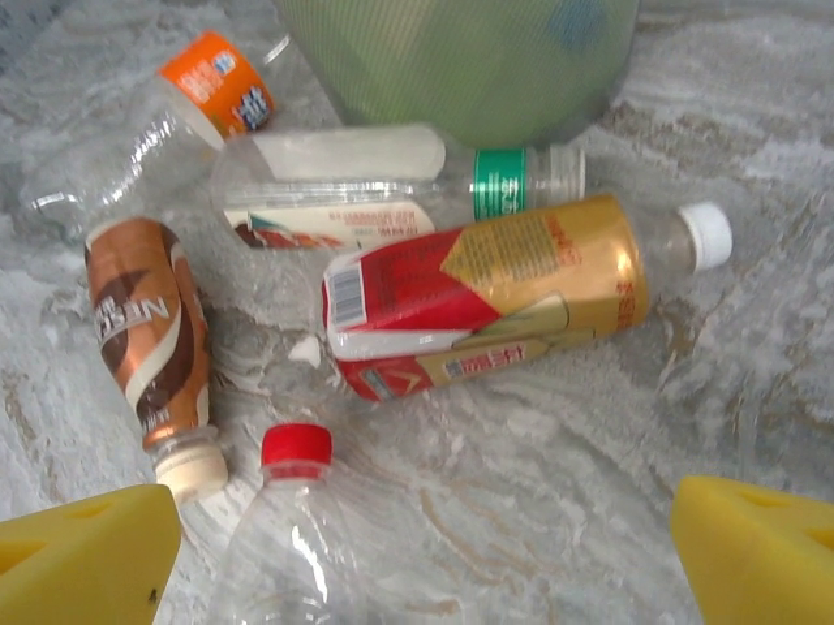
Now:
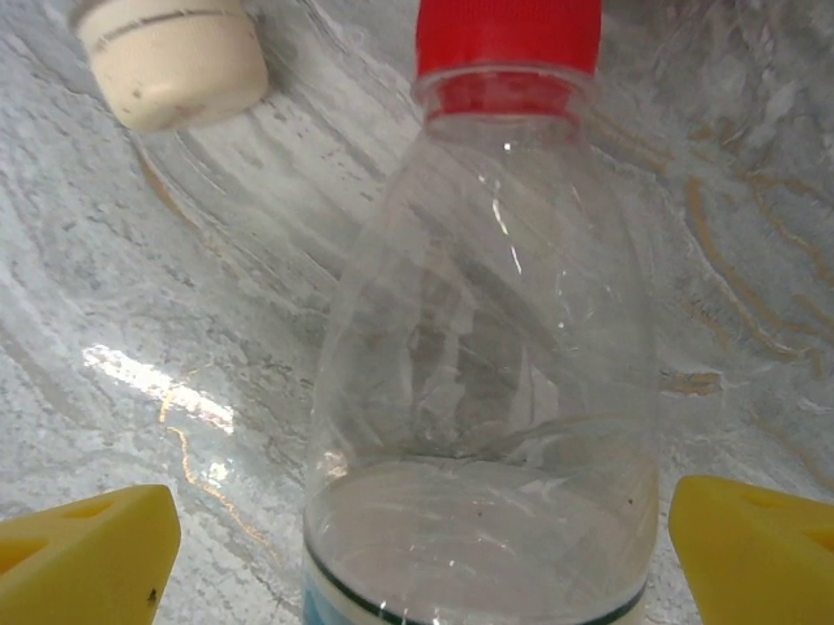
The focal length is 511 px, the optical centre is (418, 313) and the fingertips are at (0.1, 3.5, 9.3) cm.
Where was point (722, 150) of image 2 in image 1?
[434, 472]
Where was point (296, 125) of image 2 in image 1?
[243, 490]
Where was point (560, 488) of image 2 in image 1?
out of view
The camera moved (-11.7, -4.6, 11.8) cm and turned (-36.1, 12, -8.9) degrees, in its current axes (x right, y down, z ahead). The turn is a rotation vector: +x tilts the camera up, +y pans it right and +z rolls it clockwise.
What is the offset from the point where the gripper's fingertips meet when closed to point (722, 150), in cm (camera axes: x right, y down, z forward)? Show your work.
Same point in image 1: (434, 472)
Lens distortion: small
Corrected for the turn = (434, 472) rotated by (36.1, -12, 8.9) degrees = (323, 130)
Disparity in x = 323 − 722 = -399 px
Pixels from centre = 323 − 418 = -95 px
Depth = (focal length × move right − pixels from centre × move ahead) / disparity = (511 × (-11.7) − (-95) × 11.8) / (-399) = (-5978.7 − (-1121)) / (-399) = -4857.7 / (-399) = 12.2 cm
Right of the camera = (x − centre x) × depth / focal length = (722 − 418) × 12.2 / 511 = 7.3 cm
Down from the camera = (y − centre y) × depth / focal length = (150 − 313) × 12.2 / 511 = -3.9 cm
From the fingertips = (right, down, depth) − fingertips = (7.3, -3.9, 12.2) − (0.1, 3.5, 9.3) = (7.2, -7.4, 2.9) cm
Would the fingertips close on that exact spot? no
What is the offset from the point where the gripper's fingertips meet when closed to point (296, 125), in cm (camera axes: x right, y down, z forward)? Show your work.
Same point in image 1: (243, 490)
Lens distortion: small
Corrected for the turn = (243, 490) rotated by (36.1, -12, 8.9) degrees = (107, 115)
Disparity in x = 107 − 296 = -189 px
Pixels from centre = 107 − 418 = -311 px
Depth = (focal length × move right − pixels from centre × move ahead) / disparity = (511 × (-11.7) − (-311) × 11.8) / (-189) = (-5978.7 − (-3669.8)) / (-189) = -2308.9 / (-189) = 12.2 cm
Right of the camera = (x − centre x) × depth / focal length = (296 − 418) × 12.2 / 511 = -2.9 cm
Down from the camera = (y − centre y) × depth / focal length = (125 − 313) × 12.2 / 511 = -4.5 cm
From the fingertips = (right, down, depth) − fingertips = (-2.9, -4.5, 12.2) − (0.1, 3.5, 9.3) = (-3.0, -8.0, 2.9) cm
Would the fingertips close on that exact spot? no
